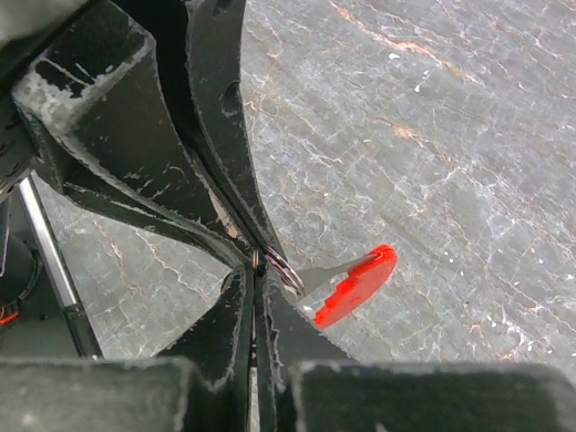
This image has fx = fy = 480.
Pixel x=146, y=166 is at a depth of 10.2 cm.
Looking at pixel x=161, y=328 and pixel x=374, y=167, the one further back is pixel x=374, y=167.
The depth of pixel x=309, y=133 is 46.4 cm.
